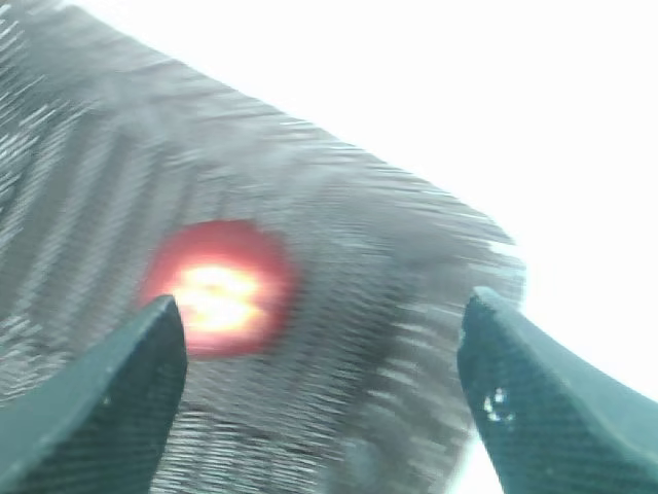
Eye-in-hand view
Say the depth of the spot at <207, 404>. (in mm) 236
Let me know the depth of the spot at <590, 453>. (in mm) 71
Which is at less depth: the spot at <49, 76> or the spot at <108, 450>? spot at <108, 450>
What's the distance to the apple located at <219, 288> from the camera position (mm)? 208
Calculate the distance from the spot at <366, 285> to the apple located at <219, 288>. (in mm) 71
